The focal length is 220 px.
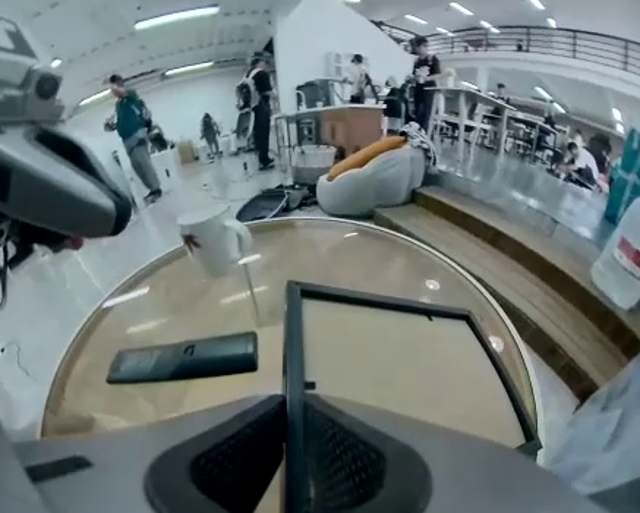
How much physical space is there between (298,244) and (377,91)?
345.7 centimetres

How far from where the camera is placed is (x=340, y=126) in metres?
2.030

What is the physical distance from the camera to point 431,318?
0.183 m

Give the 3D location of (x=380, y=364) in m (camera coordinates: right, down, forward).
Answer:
(0.042, 0.073, 0.138)

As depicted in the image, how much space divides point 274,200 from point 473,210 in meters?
1.320

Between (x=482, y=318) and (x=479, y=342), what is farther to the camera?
(x=482, y=318)

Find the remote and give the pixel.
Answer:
[183,356]

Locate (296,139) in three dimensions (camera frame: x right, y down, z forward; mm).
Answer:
(-352, -1892, 3445)

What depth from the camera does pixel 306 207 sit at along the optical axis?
5.806 feet

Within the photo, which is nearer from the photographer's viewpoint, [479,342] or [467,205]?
[479,342]

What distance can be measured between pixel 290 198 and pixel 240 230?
57.42 inches

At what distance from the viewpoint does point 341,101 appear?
153.46 inches

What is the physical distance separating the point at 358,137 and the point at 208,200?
5.538 feet

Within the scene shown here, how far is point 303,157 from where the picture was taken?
68.10 inches

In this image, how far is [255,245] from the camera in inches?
16.41

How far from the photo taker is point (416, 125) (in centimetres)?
153.0

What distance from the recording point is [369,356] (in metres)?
0.141

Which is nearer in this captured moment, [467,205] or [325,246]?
[325,246]
